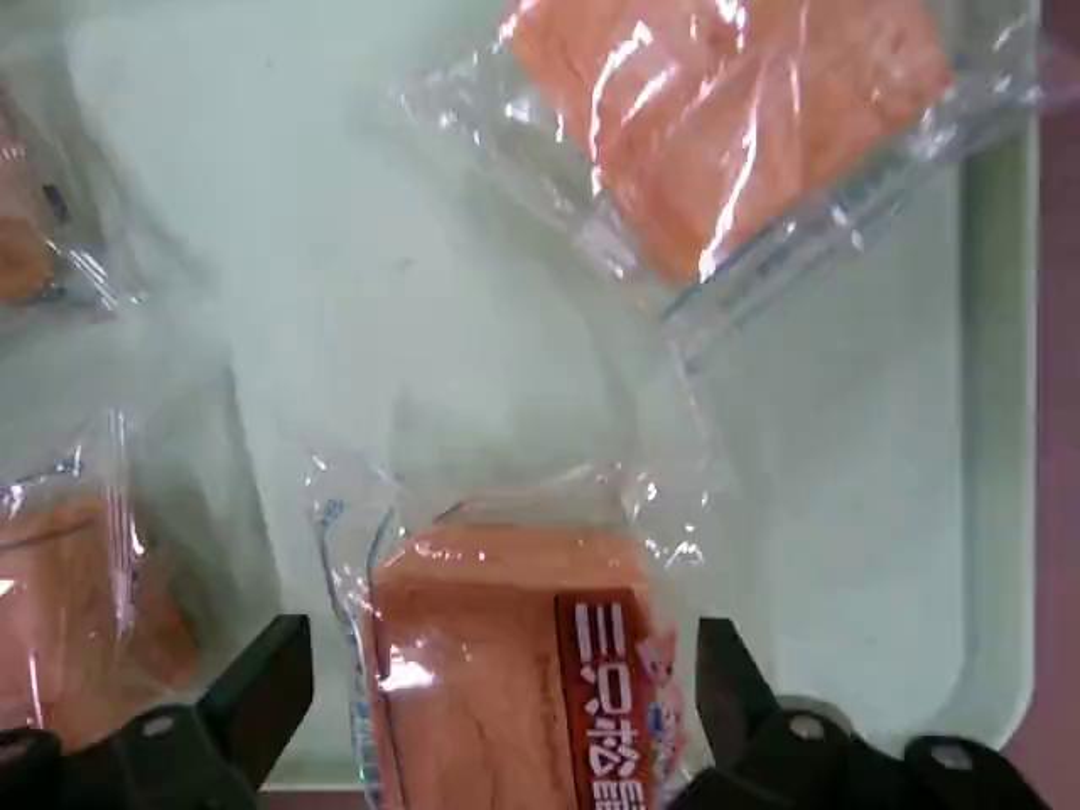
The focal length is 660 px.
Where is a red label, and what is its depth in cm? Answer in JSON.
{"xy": [610, 691], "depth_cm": 15.1}
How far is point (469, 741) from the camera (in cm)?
15.8
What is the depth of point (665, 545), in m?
0.201
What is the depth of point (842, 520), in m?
0.193
